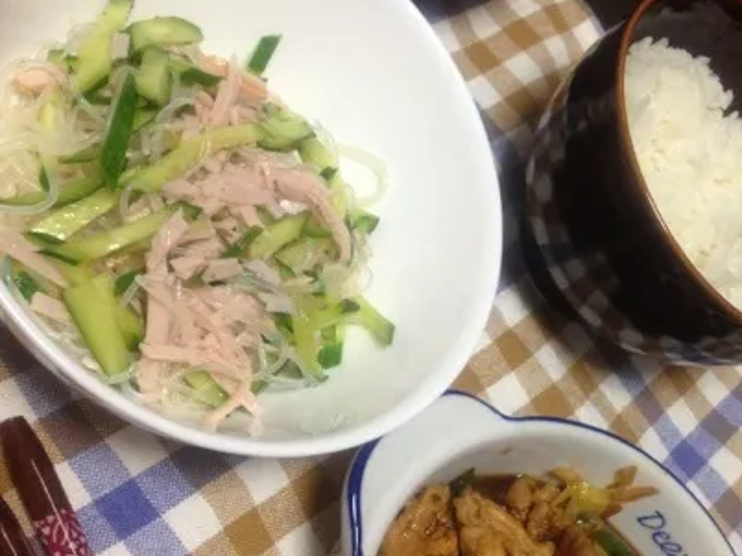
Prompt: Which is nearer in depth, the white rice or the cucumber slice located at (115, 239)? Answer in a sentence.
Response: That's the cucumber slice.

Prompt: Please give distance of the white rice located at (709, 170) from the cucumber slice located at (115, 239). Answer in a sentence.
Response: It comes to 23.7 cm.

